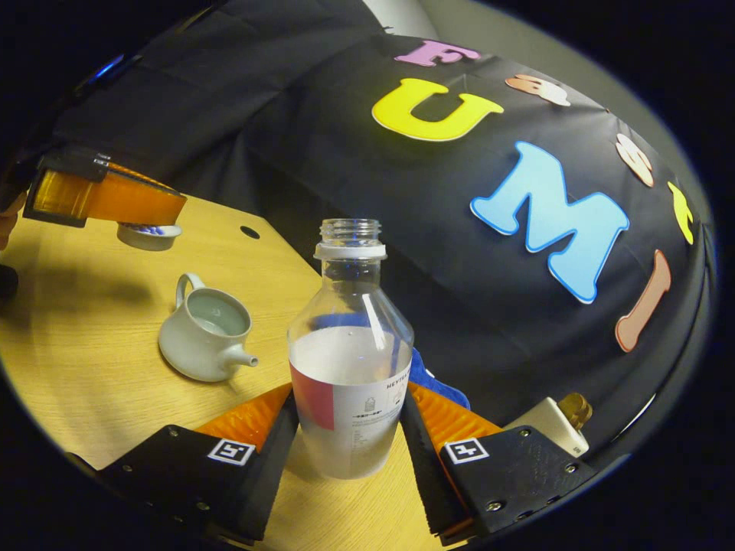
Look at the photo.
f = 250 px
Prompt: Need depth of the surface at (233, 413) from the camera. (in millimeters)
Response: Estimated at 87 millimeters.

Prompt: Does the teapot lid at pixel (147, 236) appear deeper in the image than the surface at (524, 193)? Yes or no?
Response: no

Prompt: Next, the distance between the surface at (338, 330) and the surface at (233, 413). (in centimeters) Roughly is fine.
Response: ~7 centimeters

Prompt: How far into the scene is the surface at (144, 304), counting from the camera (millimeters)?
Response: Estimated at 178 millimeters.

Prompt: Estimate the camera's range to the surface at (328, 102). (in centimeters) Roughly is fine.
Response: Its depth is about 64 centimeters.

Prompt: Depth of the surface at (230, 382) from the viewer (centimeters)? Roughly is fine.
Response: Estimated at 18 centimeters.

